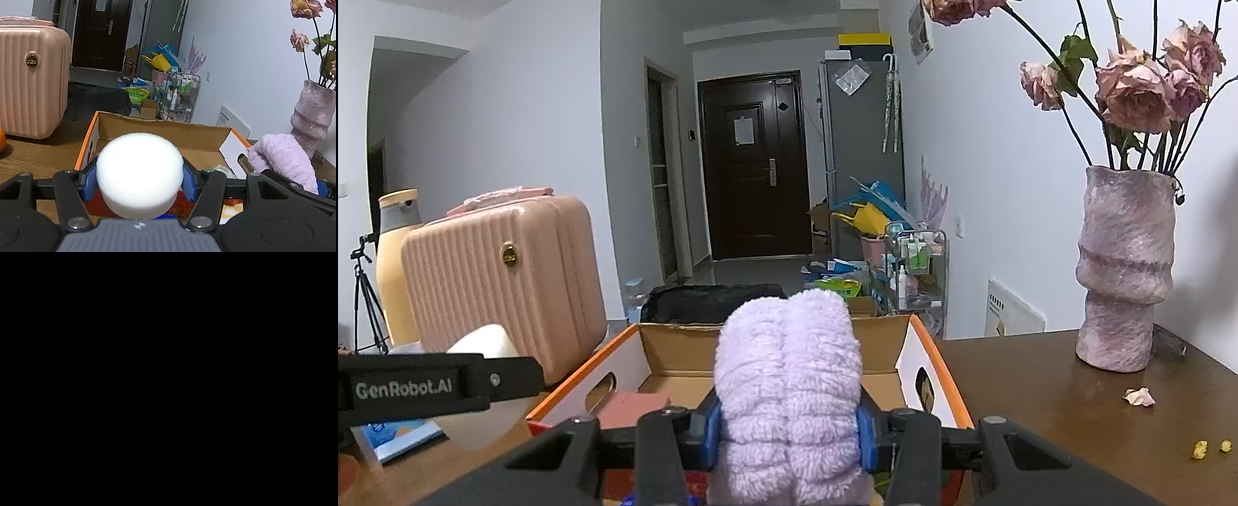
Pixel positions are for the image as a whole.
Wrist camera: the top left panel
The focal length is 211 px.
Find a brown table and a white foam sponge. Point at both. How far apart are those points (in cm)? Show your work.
Brown table: at (35, 155), depth ≈ 36.9 cm
White foam sponge: at (140, 175), depth ≈ 11.5 cm
Gap in the image plane ≈ 21.2 cm
Depth gap = 36.9 - 11.5 = 25.4 cm
Total distance = sqrt(gap in the image plane^2 + depth gap^2) = sqrt(21.2^2 + 25.4^2) = 33.1 cm
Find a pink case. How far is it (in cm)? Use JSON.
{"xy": [7, 79], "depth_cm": 34.7}
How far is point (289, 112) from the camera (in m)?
0.811
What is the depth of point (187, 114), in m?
2.127
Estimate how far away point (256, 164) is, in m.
0.194
